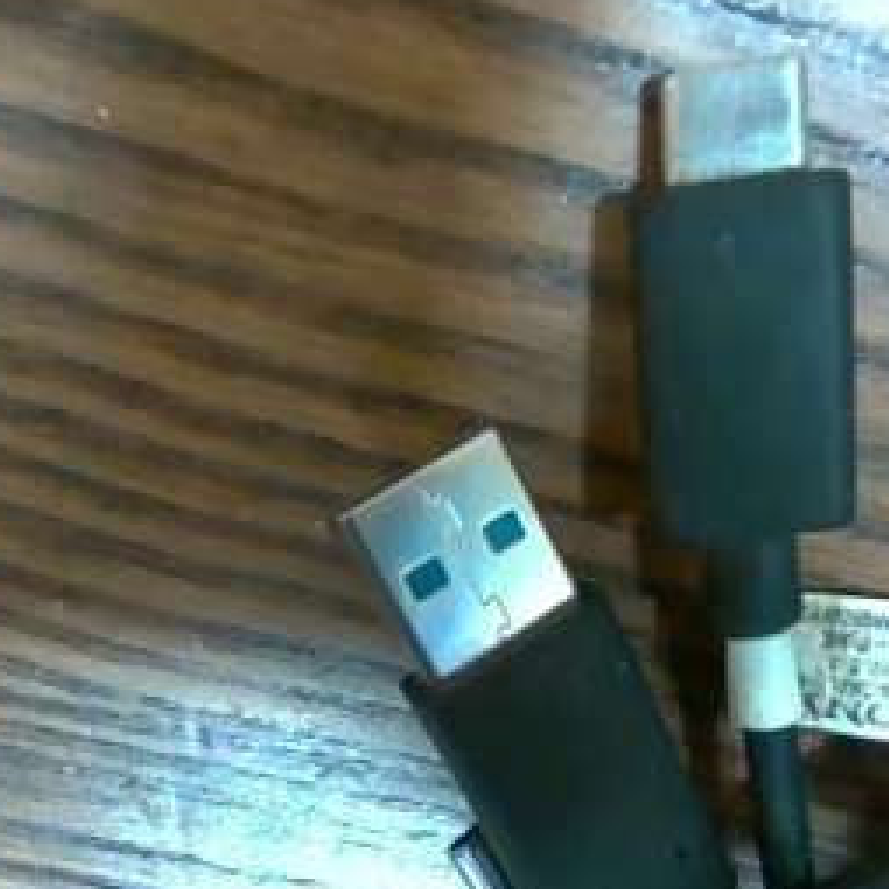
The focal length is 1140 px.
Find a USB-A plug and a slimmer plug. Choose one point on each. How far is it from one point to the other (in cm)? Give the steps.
USB-A plug: pixel (484, 593), depth ≈ 7.6 cm
Slimmer plug: pixel (743, 295), depth ≈ 6.9 cm
Offset in the image plane ≈ 2.4 cm
Depth offset = 7.6 − 6.9 = 0.7 cm
Total distance = √(offset in the image plane² + depth offset²) = √(2.4² + 0.7²) = 2.5 cm
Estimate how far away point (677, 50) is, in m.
0.07
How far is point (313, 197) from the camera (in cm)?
7.1
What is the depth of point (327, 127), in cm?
6.9
